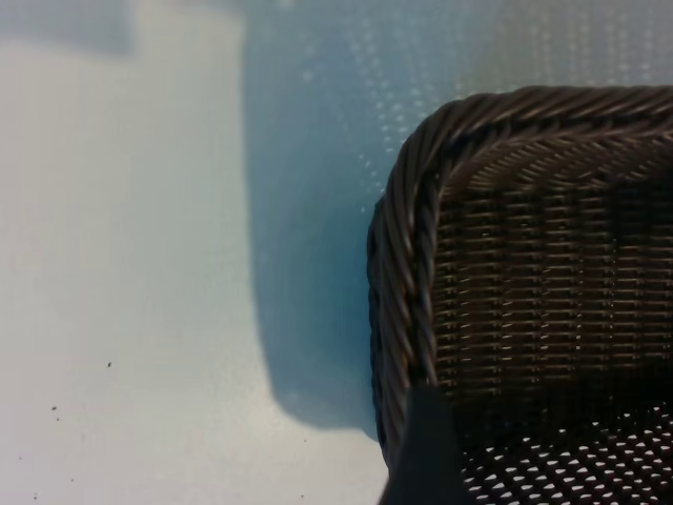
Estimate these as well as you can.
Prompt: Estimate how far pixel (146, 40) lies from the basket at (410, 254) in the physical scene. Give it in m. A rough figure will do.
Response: 0.13

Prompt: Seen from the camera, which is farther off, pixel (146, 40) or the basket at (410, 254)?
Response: pixel (146, 40)

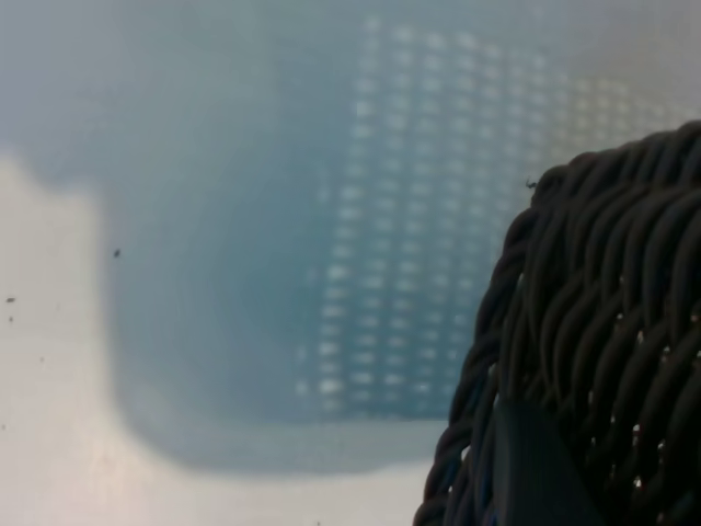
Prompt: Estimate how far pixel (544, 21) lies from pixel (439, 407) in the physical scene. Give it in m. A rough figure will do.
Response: 0.14

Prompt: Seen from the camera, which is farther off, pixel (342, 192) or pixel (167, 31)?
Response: pixel (342, 192)

